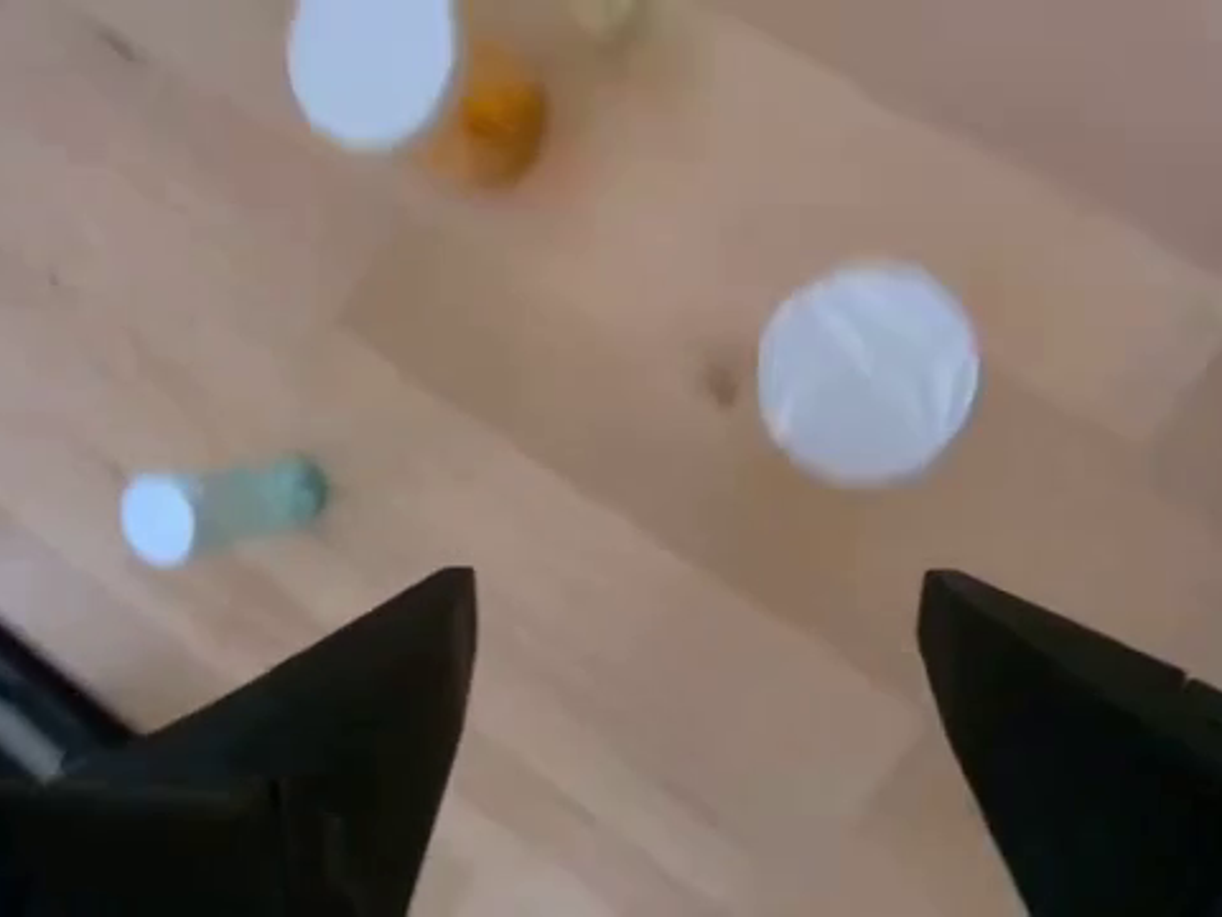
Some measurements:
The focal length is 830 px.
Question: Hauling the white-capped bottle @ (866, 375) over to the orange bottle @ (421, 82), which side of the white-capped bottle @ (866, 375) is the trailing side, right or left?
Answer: right

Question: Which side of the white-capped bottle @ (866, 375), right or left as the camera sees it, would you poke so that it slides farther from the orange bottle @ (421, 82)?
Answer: left

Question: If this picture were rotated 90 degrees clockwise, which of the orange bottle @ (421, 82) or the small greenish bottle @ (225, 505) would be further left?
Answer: the small greenish bottle

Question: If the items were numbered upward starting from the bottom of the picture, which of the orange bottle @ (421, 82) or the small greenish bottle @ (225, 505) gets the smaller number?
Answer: the small greenish bottle

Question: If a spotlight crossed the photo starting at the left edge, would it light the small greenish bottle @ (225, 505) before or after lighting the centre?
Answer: before

